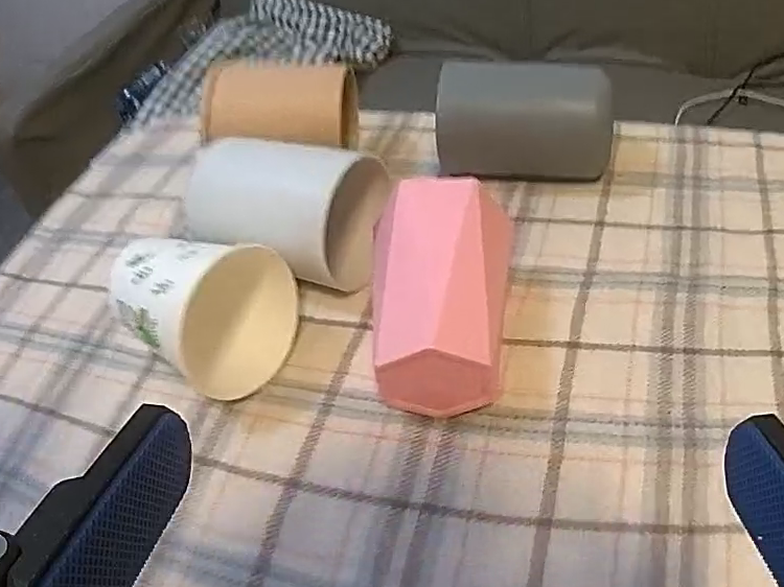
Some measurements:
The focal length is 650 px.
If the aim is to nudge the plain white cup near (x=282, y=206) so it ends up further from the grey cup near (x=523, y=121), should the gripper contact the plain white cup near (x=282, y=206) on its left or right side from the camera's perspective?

Right.

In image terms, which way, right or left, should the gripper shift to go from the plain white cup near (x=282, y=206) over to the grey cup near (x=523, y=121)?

Right.

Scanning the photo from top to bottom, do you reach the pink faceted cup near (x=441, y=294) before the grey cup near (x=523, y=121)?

No.

